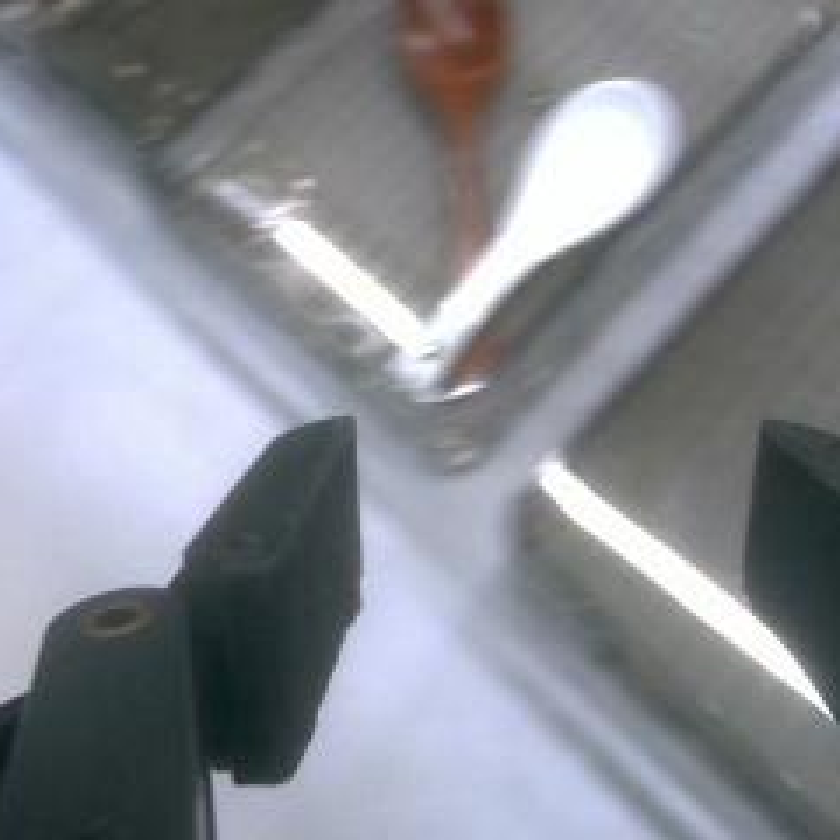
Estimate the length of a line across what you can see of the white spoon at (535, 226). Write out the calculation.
True span ≈ 13.0 cm
Edges: (399, 382), (657, 87)
Apparent span = √((657 - 399)² + (382 - 87)²) = 392 px
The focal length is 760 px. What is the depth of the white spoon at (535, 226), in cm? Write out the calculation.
Depth = focal length · true span / apparent span = 760 · 13.0 / 392 = 25.2 cm
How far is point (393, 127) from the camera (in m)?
0.28
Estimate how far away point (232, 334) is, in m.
0.26
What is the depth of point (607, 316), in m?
0.26
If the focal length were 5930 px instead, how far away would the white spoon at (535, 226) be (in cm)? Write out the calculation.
Depth = focal length · true span / apparent span = 5930 · 13.0 / 392 = 196.7 cm
